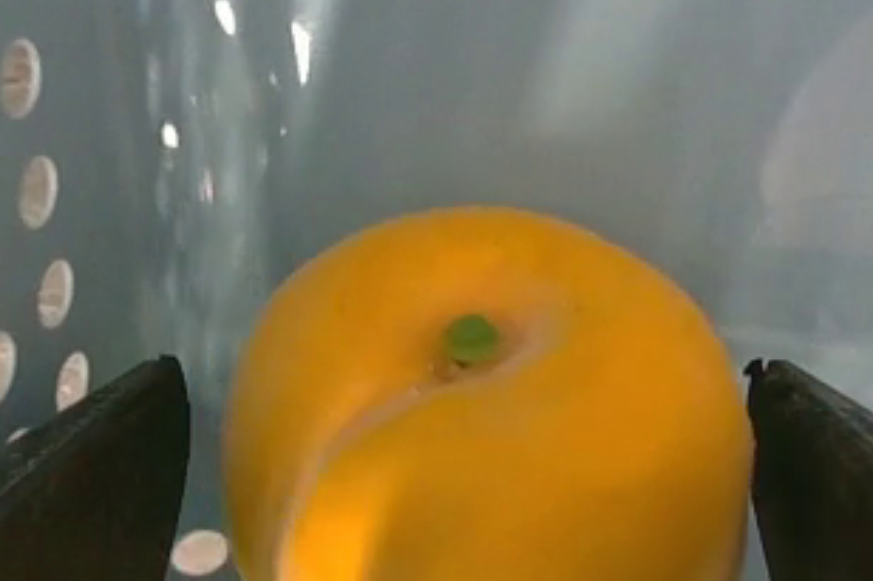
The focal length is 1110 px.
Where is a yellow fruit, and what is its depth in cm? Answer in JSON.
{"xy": [483, 517], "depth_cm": 10.7}
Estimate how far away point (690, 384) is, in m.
0.119
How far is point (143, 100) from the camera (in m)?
0.146
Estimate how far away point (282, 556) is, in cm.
11.7
